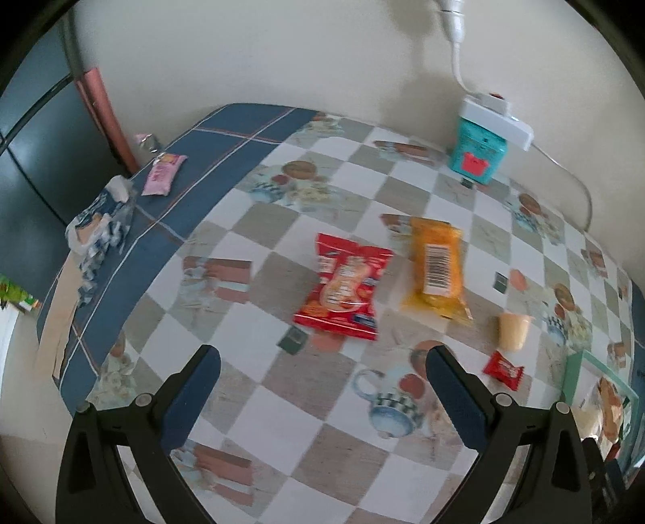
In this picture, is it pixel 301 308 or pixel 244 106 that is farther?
pixel 244 106

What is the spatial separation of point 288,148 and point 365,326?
11.95 inches

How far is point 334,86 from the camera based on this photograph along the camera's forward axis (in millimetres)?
369

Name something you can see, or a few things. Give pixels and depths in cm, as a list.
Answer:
- small red candy wrapper (504, 369): 18.2 cm
- red snack bag (344, 286): 20.0 cm
- small cream cup (514, 331): 18.3 cm
- white power strip (498, 116): 22.1 cm
- orange snack packet (437, 268): 20.5 cm
- teal box (478, 150): 27.2 cm

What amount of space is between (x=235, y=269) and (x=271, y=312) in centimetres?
6.5

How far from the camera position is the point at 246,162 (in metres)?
0.348

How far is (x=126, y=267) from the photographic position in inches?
10.40

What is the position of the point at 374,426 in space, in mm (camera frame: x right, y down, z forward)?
(45, 128, 181)

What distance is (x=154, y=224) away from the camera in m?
0.297

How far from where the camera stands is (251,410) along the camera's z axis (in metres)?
0.190

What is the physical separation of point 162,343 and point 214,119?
501mm

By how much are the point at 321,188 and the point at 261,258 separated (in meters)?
0.125

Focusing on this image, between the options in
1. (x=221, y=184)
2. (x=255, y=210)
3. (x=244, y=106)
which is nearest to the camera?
(x=255, y=210)

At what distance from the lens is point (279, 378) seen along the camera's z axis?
0.204 m

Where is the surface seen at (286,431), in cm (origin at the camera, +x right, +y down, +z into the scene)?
(-3.0, 13.2, 18.1)

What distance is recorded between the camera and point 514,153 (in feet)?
0.946

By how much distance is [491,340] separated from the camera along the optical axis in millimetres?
208

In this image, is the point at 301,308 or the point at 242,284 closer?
the point at 301,308
